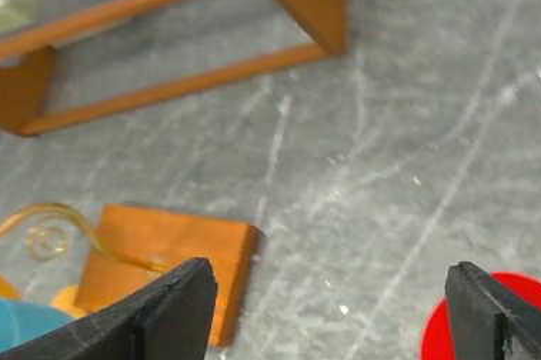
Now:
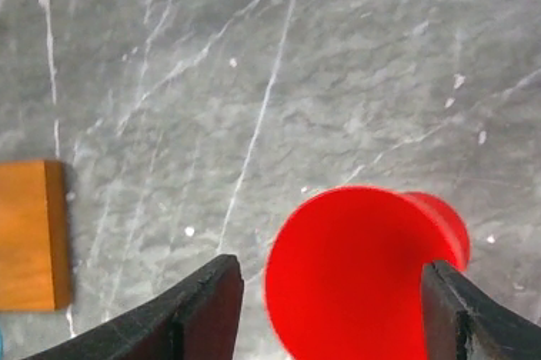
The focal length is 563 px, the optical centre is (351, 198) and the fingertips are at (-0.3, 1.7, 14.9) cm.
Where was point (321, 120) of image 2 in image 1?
[480, 242]
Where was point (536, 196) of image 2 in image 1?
out of view
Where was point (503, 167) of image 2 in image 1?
out of view
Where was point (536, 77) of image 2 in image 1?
out of view
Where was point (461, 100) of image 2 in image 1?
out of view
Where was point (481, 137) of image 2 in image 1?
out of view
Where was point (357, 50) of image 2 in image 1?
[523, 191]
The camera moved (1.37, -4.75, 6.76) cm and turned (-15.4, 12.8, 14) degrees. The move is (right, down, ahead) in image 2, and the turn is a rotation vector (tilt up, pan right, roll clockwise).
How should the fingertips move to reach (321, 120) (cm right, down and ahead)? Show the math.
In image 1: (480, 242)
Lens distortion: small
With the camera's turn undone = (480, 242) rotated by (15.4, -12.8, -14) degrees = (342, 74)
Shift in y = 74 - 120 = -46 px
Pixels from centre = 74 - 198 = -124 px
Depth = (focal length * move down - pixels from centre * move ahead) / shift = (563 * (-4.75) - (-124) * 6.76) / (-46) = (-2674.25 - (-838.24)) / (-46) = -1836.01 / (-46) = 39.9 cm
Right of the camera = (x - centre x) * depth / focal length = (321 - 351) * 39.9 / 563 = -2.1 cm
Down from the camera = (y - centre y) * depth / focal length = (120 - 198) * 39.9 / 563 = -5.5 cm
From the fingertips = (right, down, depth) - fingertips = (-2.1, -5.5, 39.9) - (-0.3, 1.7, 14.9) = (-1.8, -7.2, 25.0) cm
Between the fingers? no
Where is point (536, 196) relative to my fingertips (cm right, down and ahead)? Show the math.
In image 1: out of view, so can't triangulate
Estimated depth ~ 36.3 cm
Right of the camera = (x - centre x) * depth / focal length = (536 - 351) * 36.3 / 563 = 11.9 cm
Down from the camera = (y - centre y) * depth / focal length = (196 - 198) * 36.3 / 563 = -0.1 cm
From the fingertips = (right, down, depth) - fingertips = (11.9, -0.1, 36.3) - (-0.3, 1.7, 14.9) = (12.2, -1.8, 21.4) cm
Between the fingers? no
